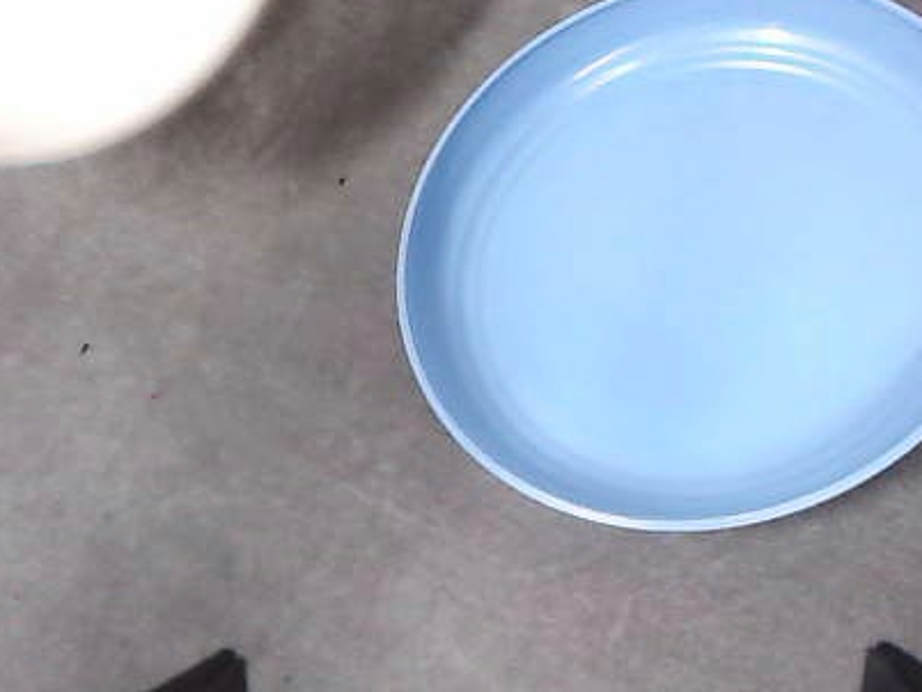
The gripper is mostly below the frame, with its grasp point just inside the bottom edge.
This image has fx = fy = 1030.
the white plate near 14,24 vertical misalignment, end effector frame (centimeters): 7.4 up
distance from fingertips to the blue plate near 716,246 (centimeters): 24.9
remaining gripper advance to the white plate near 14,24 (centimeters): 33.0
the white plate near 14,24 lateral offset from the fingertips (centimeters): 21.0 left
